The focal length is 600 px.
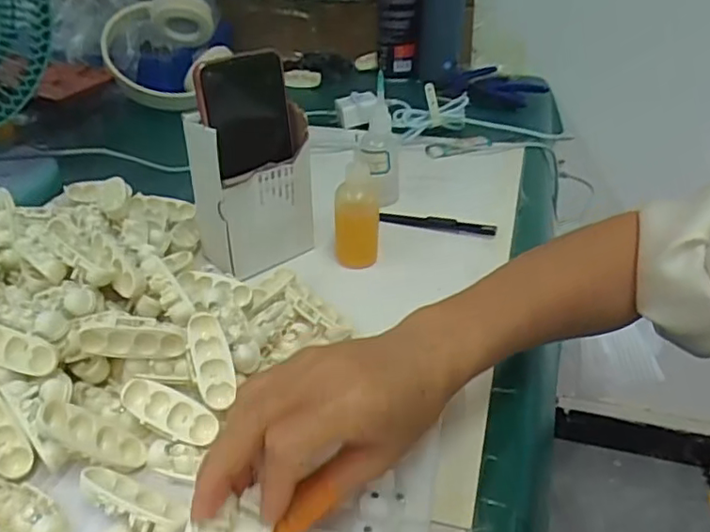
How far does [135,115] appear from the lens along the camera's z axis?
83.0 centimetres

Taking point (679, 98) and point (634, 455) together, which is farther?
point (634, 455)

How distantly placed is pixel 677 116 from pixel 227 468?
1232 millimetres

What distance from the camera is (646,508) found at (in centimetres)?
126.7

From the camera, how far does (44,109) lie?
2.537ft

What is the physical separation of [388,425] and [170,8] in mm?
810

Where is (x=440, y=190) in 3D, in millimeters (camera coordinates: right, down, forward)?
(93, -83, 655)

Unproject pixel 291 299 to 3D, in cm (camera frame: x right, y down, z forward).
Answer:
(-4.8, 2.5, 44.4)

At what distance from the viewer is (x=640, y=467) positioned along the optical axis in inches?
52.63

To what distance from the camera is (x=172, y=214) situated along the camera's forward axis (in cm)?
55.4

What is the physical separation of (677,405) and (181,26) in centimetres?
119.5

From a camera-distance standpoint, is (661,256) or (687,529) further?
(687,529)

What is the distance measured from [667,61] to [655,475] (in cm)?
86.5

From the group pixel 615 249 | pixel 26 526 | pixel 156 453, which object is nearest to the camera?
pixel 26 526

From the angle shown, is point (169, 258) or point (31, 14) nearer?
point (169, 258)

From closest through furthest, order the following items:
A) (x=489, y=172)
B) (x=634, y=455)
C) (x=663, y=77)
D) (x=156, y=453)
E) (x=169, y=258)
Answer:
(x=156, y=453) < (x=169, y=258) < (x=489, y=172) < (x=663, y=77) < (x=634, y=455)

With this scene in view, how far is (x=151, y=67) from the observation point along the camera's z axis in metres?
0.890

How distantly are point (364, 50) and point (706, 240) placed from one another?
84.6cm

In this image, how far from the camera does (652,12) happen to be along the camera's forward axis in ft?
3.606

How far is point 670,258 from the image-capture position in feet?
1.138

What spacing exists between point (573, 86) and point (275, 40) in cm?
52.4

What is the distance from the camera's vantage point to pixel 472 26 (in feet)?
3.272

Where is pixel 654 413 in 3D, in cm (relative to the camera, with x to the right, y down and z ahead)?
(63.2, 31.1, 128.4)
